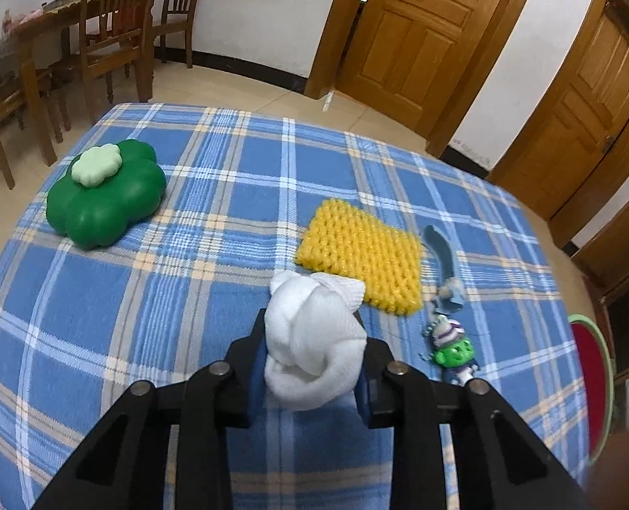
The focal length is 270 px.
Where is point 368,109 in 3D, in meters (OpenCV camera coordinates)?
(0.390, -1.032, 1.714)

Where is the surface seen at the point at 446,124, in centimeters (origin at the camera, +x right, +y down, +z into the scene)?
(81.6, -80.1, 139.0)

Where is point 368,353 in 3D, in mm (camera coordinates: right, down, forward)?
(18, 33, 86)

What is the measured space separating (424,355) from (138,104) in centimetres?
37.1

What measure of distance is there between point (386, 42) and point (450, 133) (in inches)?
30.15

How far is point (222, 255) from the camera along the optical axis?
15.7cm

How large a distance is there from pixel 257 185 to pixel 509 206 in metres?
0.341

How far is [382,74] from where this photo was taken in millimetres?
1547

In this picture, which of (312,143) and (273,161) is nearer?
(273,161)

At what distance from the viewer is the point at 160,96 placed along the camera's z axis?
125.1 cm

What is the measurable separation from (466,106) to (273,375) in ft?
5.682

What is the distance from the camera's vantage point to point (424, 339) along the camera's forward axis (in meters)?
0.160

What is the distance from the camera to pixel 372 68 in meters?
1.544

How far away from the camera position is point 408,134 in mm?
1653

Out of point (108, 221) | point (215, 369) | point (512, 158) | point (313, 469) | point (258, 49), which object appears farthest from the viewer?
point (258, 49)

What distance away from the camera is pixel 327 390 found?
3.04 inches

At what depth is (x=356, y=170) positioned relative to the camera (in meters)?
0.244

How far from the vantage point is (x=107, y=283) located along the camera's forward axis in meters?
0.124

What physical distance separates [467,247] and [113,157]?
29.4 cm

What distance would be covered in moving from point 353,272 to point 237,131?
17.8 centimetres

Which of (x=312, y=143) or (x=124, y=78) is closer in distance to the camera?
(x=312, y=143)

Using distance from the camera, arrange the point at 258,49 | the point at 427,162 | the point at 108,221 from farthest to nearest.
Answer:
the point at 258,49, the point at 427,162, the point at 108,221
